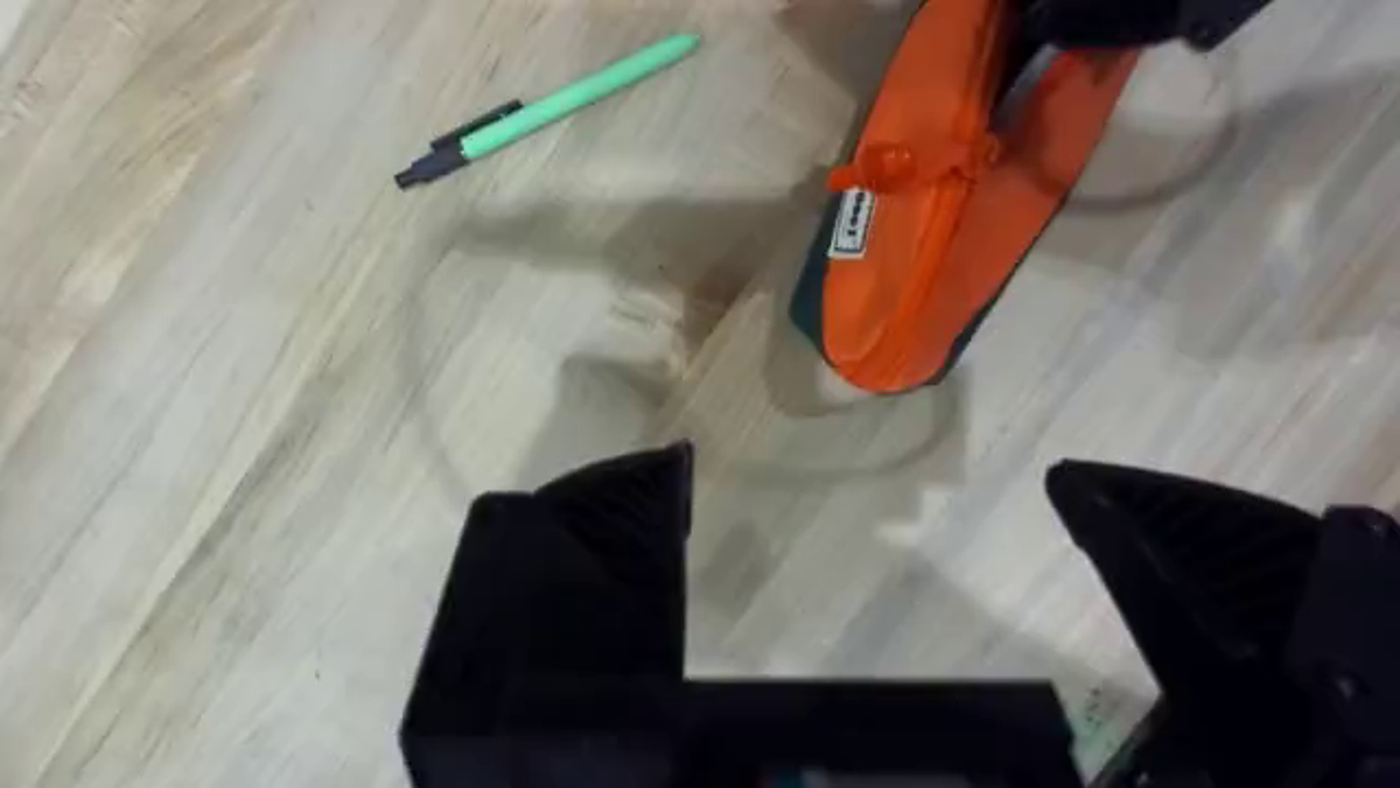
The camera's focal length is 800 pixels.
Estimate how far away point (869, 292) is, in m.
0.304
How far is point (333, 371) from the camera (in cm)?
36.5
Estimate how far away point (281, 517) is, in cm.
37.3
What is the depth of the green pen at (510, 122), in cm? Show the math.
Physical size ~ 14.2 cm
Edges: (397, 177), (690, 35)
Apparent size = sqrt((690 - 397)**2 + (177 - 35)**2) = 326 px
Distance = focal length * physical size / apparent size = 800 * 14.2 / 326 = 34.8 cm
